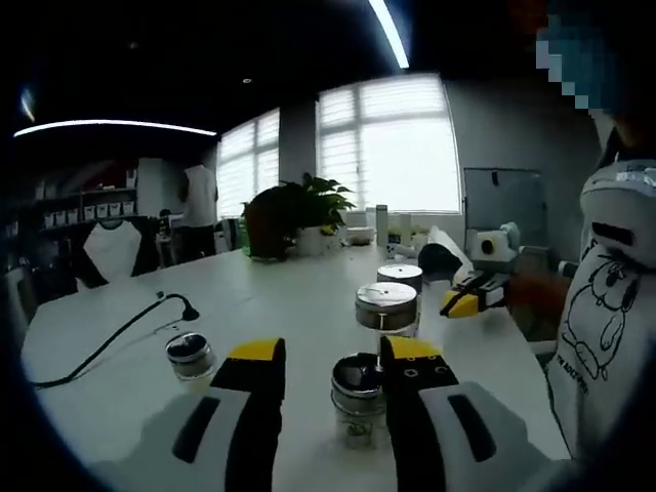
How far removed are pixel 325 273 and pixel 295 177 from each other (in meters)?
2.453

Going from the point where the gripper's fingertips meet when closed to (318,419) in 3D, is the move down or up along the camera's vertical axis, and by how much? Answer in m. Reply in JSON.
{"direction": "down", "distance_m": 0.124}

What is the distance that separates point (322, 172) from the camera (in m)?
2.739

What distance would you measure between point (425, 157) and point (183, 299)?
245.5cm

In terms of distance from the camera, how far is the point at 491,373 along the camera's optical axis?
179 millimetres

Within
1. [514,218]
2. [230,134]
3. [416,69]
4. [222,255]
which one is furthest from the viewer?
[230,134]

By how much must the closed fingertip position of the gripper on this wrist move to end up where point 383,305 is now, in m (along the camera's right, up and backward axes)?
(0.041, 0.001, -0.039)

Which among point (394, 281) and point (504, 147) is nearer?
point (394, 281)

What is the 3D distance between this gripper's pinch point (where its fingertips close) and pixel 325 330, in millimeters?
241

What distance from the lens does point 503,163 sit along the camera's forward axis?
1.662 metres

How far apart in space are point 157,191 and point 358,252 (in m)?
4.861

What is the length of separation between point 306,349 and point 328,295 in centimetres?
21.4

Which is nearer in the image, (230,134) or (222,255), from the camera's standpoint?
(222,255)

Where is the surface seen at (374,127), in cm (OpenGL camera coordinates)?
(47.6, 141.4, -232.4)

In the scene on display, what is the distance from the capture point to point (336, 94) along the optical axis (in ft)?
8.044

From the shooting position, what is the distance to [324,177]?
274.0 cm

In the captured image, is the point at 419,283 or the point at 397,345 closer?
the point at 397,345

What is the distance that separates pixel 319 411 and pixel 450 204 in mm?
2367

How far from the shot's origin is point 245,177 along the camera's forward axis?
337.6 cm

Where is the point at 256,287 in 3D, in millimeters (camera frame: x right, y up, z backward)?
(-218, -120, -562)

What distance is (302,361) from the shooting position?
0.262m

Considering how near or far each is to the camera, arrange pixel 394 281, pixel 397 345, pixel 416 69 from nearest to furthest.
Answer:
pixel 397 345, pixel 394 281, pixel 416 69

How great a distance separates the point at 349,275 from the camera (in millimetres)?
660

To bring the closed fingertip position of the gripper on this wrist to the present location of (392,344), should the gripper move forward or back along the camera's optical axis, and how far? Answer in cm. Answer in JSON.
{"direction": "back", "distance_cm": 2.9}

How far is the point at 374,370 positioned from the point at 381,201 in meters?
2.452

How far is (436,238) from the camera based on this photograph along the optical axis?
109.5 cm

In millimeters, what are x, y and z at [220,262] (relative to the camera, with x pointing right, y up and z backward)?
(-519, -86, -880)
